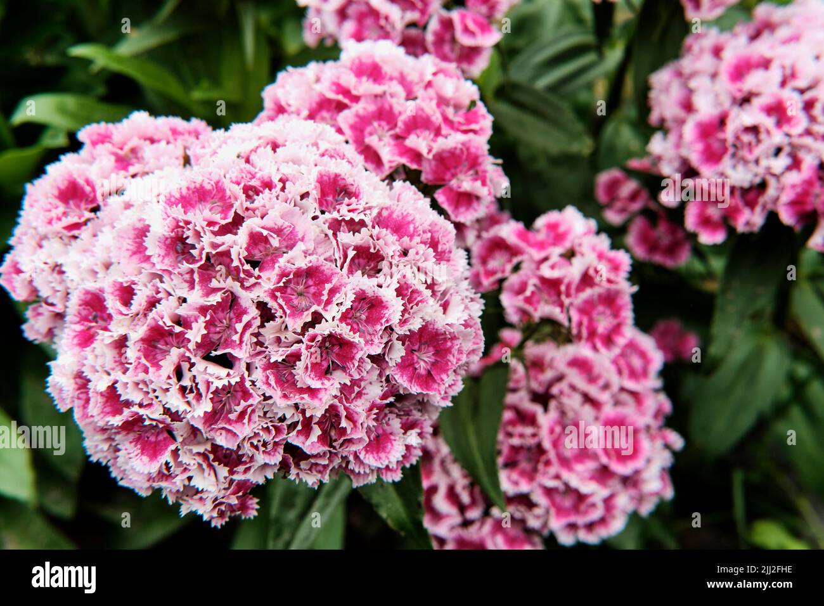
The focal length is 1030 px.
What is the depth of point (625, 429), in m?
0.319
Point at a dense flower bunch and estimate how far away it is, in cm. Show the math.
Position in the image: (563, 395)
Edge pixels: (553, 534), (575, 210)
Apparent size = sqrt((575 - 553)**2 + (534 - 210)**2) = 325 px
Actual size ~ 10.0 cm
Depth = focal length * actual size / apparent size = 1030 * 10.0 / 325 = 31.7 cm
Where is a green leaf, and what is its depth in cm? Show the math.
Position in the image: (478, 428)
Edge pixels: (481, 375), (501, 510)
Apparent size = sqrt((501 - 481)**2 + (510 - 375)**2) = 136 px
Actual size ~ 4.0 cm
Depth = focal length * actual size / apparent size = 1030 * 4.0 / 136 = 30.3 cm
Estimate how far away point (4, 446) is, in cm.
32.9
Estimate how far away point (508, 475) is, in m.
0.315
